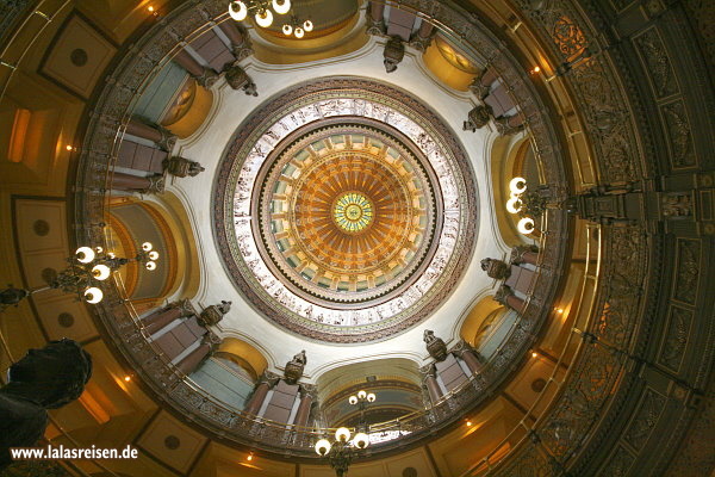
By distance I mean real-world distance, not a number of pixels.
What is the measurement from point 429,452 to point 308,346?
21.4 feet

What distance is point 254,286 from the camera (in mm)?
17562

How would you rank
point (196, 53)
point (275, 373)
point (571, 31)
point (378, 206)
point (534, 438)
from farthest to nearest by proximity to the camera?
1. point (378, 206)
2. point (275, 373)
3. point (196, 53)
4. point (534, 438)
5. point (571, 31)

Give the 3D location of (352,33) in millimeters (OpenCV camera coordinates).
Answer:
(-174, -6635, 13336)

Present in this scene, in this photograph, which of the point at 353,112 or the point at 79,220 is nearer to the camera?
the point at 79,220

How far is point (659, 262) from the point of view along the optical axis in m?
8.18

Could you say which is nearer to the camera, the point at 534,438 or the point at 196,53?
the point at 534,438

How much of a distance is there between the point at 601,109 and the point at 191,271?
14325 millimetres

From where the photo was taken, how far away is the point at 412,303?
1795 cm

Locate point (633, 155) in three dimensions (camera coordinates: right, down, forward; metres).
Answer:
(5.38, -1.62, 8.02)

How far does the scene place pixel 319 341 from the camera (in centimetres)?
1730

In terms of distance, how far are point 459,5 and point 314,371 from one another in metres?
13.5

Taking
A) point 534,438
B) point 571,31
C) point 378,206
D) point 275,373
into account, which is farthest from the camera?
point 378,206

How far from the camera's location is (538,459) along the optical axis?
1008cm

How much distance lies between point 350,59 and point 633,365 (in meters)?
12.1

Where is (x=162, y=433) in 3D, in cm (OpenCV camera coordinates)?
(-578, 578, 1219)

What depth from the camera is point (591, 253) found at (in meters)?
10.8

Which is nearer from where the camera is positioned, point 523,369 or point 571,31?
point 571,31

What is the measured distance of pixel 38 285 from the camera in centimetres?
1097

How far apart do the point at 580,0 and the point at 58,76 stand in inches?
454

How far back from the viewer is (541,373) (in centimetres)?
1226

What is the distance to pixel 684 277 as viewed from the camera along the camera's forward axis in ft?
25.9

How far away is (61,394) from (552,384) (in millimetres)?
11580
